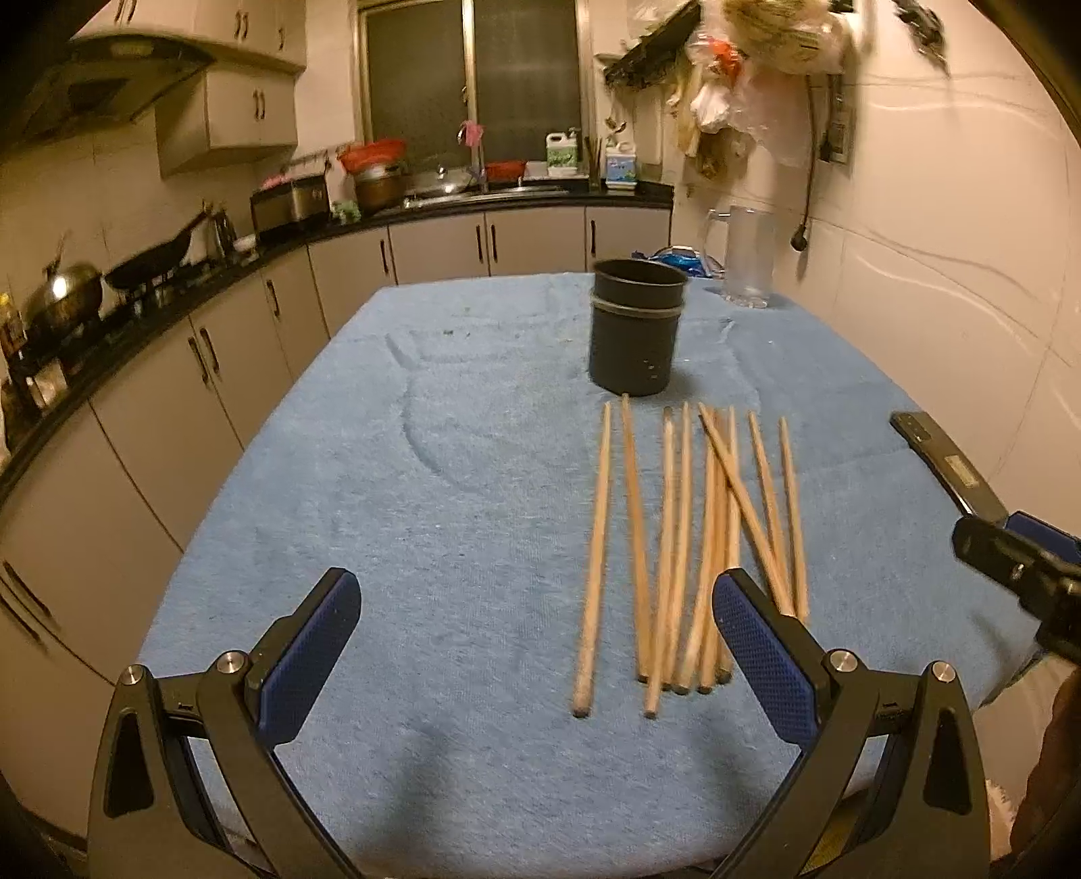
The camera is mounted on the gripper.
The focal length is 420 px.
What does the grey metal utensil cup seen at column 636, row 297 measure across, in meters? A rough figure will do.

0.07 meters

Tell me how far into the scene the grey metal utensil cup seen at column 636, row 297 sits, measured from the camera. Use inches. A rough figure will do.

The depth is 11 inches.

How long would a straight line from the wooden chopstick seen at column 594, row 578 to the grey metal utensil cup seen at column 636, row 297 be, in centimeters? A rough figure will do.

20 centimeters or so.

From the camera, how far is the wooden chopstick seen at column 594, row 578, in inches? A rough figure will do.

The depth is 8 inches.

